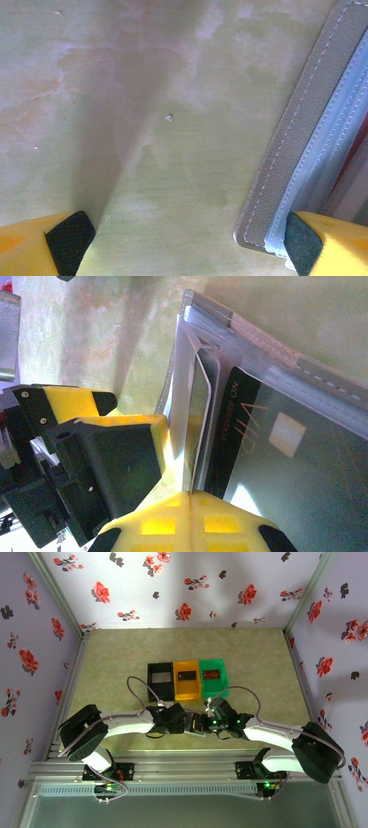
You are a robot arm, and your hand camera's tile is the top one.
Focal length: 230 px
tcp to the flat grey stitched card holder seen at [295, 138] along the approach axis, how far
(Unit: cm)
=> 1.3 centimeters.
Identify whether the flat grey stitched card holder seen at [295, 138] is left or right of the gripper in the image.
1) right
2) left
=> 1
